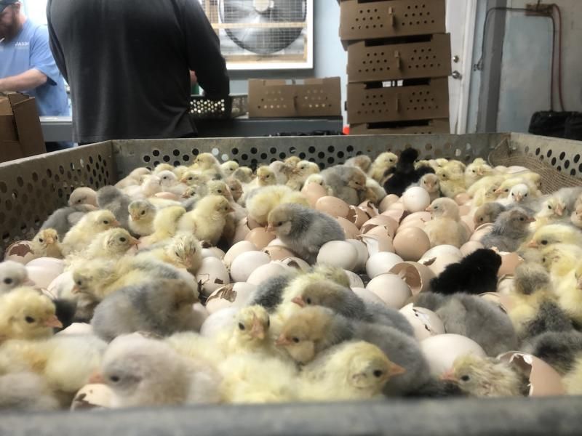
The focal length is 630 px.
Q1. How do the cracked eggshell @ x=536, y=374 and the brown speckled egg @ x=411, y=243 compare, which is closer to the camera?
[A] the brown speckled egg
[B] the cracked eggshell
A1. [B] the cracked eggshell

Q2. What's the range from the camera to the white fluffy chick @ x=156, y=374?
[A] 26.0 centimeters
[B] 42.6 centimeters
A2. [B] 42.6 centimeters

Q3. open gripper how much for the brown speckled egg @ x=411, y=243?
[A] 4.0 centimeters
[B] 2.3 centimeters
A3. [A] 4.0 centimeters

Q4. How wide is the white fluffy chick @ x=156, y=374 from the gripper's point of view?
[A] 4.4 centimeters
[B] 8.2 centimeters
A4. [A] 4.4 centimeters

